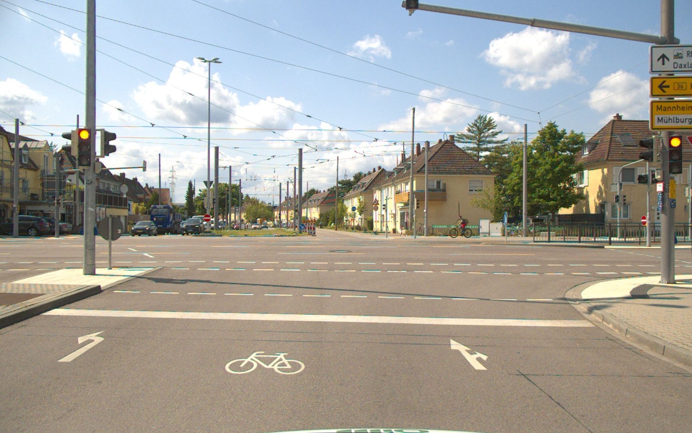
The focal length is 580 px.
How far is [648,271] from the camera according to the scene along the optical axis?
15.7m

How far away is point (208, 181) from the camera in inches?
1940

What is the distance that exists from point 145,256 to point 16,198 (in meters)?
34.8

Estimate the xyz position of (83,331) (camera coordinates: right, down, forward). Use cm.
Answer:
(-337, 141, 730)

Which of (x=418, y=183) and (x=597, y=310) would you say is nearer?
(x=597, y=310)

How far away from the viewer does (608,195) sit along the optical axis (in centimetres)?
4893

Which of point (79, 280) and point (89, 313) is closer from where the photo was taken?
point (89, 313)

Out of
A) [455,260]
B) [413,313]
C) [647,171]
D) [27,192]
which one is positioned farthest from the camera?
[27,192]

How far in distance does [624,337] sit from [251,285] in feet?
23.0

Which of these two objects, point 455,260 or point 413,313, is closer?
point 413,313

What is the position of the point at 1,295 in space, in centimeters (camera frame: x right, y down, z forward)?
(-566, 127, 943)

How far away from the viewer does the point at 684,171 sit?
4967cm

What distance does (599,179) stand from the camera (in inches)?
1974

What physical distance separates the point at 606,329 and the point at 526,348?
195 cm

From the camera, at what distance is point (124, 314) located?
8464 millimetres

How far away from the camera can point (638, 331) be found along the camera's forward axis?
25.4 ft

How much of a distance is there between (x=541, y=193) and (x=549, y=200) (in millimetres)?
859

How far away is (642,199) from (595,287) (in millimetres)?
41568

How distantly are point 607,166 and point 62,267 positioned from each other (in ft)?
147

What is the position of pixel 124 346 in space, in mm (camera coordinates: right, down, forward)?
(-2565, 1437, 6565)

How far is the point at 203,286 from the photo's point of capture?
1179 cm

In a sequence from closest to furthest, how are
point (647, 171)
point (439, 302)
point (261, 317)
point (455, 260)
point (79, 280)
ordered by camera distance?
1. point (261, 317)
2. point (439, 302)
3. point (79, 280)
4. point (455, 260)
5. point (647, 171)

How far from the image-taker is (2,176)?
54784 mm
